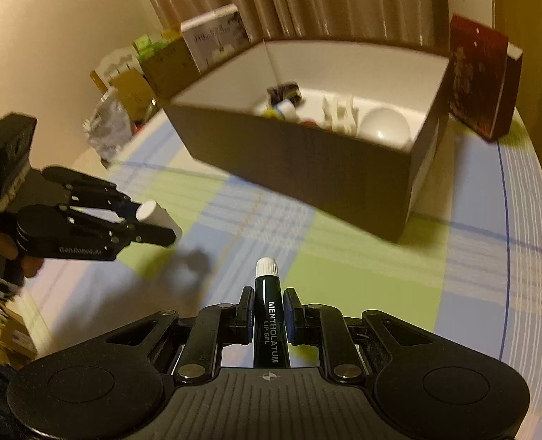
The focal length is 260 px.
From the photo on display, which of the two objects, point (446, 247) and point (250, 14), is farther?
point (250, 14)

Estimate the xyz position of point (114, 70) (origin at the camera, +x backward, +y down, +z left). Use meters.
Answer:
(-1.153, -0.874, 0.896)

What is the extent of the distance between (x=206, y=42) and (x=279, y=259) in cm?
50.7

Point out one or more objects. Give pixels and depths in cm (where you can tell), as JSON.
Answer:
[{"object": "brown cardboard box", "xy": [305, 170], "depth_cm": 24.3}, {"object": "dark green lip gel tube", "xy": [268, 298], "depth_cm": 13.1}, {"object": "red carton", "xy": [480, 77]}, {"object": "plastic bag", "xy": [103, 131], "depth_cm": 102.7}]

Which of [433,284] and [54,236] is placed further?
[433,284]

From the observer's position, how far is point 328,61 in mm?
379

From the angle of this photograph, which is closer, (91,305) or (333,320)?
(333,320)

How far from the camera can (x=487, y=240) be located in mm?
207

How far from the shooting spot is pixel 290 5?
1.08m

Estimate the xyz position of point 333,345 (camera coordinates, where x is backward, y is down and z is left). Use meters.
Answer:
(-0.065, 0.034, -0.017)

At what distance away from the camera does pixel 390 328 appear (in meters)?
0.07

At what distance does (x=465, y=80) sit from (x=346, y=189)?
27.2cm

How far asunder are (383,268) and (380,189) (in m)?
0.08

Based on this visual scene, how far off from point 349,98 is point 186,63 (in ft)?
4.06

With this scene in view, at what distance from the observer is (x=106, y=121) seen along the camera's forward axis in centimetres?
101.8

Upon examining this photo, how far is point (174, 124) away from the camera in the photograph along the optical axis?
350mm

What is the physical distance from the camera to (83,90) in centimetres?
120.0

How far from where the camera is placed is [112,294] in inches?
11.61
